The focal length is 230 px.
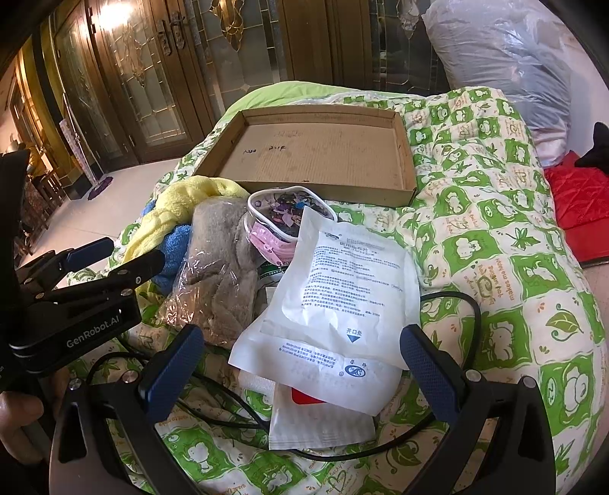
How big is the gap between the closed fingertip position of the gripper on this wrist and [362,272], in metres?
0.051

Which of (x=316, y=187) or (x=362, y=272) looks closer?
(x=362, y=272)

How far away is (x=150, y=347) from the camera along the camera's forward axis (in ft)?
0.495

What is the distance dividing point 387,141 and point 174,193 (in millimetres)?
281

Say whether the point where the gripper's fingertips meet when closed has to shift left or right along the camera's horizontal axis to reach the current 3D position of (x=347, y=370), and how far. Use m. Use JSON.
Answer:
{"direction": "right", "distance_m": 0.023}

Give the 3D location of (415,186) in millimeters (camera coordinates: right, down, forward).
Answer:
(116, -70, 212)

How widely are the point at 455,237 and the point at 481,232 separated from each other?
0.020m

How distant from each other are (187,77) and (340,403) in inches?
59.30

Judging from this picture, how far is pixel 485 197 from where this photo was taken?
13.7 centimetres

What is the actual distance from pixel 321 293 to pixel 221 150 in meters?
0.275

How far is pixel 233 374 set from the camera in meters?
0.150

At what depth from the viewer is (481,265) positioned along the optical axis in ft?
0.348

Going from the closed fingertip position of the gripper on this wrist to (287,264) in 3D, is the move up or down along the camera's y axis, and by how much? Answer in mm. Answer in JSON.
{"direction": "up", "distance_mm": 29}

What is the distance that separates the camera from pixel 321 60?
0.773 meters

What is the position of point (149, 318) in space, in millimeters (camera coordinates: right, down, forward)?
(-137, 56, 171)

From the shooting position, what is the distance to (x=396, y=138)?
0.291 meters

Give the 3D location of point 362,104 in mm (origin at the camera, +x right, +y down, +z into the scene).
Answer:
(110, -272, 349)

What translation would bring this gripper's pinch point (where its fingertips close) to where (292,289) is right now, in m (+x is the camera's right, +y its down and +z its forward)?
(-0.007, -0.016, 0.009)

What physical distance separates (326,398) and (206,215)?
6.53 inches

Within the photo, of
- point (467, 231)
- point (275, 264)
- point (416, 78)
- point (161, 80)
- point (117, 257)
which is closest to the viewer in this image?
point (467, 231)

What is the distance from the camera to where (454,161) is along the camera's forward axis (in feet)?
0.680

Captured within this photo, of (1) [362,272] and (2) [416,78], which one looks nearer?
(1) [362,272]

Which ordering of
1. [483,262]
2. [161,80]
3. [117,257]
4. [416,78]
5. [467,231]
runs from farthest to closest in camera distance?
[161,80], [416,78], [117,257], [467,231], [483,262]

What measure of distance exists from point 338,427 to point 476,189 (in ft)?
0.654

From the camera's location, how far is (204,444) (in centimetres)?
9.9

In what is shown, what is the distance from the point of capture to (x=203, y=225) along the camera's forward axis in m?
0.182

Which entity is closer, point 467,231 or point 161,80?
point 467,231
